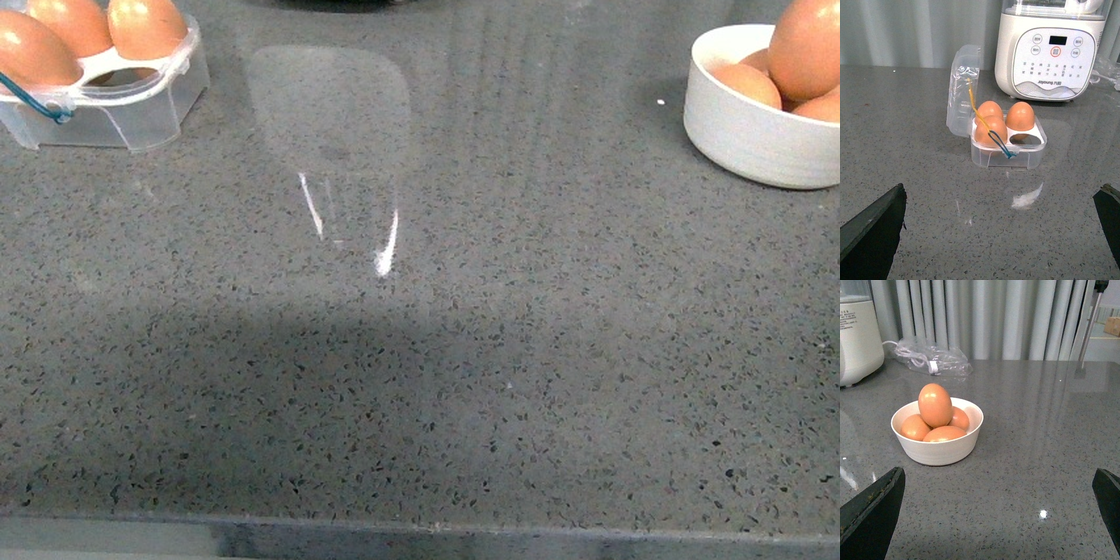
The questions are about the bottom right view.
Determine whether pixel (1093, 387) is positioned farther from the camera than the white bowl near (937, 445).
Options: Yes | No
Yes
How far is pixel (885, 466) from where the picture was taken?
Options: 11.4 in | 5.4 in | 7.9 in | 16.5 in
11.4 in
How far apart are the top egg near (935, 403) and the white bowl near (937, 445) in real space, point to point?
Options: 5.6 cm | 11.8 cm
5.6 cm
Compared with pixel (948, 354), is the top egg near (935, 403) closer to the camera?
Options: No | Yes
Yes
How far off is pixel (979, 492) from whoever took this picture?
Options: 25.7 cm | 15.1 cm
25.7 cm
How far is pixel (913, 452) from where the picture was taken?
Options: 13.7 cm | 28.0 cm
28.0 cm
